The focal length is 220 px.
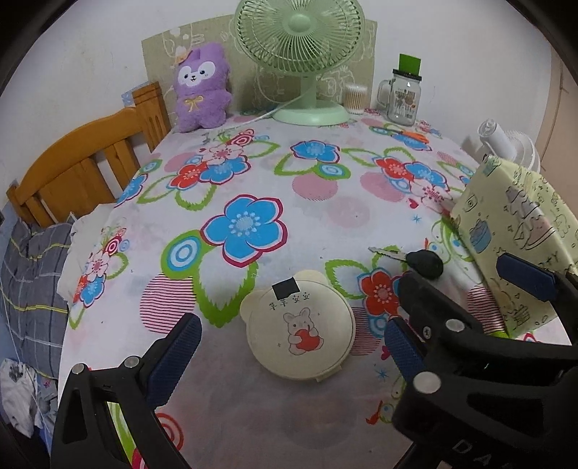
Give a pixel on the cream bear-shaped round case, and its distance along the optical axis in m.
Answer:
[300, 325], 0.144 m

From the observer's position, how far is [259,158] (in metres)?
0.30

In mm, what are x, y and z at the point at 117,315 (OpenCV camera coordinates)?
(-162, 58, 153)

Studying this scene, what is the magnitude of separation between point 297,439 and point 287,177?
26.9 cm

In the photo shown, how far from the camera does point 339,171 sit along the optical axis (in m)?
0.28

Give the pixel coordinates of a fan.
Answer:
[303, 54]

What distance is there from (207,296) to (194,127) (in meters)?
0.43

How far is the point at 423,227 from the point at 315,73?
32.2 cm

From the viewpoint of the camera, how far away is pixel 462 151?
36.9 cm

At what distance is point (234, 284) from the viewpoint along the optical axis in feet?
0.58

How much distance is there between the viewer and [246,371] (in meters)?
0.13

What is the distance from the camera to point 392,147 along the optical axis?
337 mm

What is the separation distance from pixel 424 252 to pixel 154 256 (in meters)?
0.27

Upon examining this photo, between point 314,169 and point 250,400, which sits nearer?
point 250,400

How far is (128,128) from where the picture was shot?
0.41 m

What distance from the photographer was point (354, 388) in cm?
12.3

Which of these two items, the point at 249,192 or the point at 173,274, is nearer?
the point at 173,274

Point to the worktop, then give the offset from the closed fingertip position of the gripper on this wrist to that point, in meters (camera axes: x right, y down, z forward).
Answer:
(325, 213), offset (0.035, -0.075, 0.094)

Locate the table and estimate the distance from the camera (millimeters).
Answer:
(253,173), 277 millimeters

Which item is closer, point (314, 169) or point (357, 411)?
point (357, 411)

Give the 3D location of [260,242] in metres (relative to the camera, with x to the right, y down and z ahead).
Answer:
(-0.028, -0.009, 0.203)
